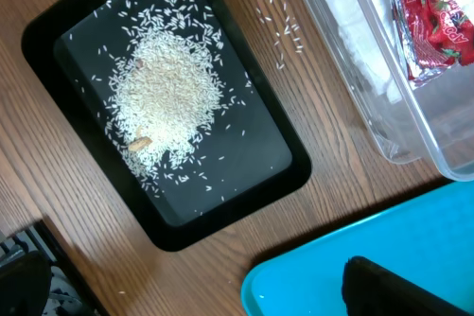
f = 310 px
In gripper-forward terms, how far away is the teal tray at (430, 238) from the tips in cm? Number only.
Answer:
20.5
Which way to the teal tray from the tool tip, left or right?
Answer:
right
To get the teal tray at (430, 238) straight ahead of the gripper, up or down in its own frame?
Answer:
down
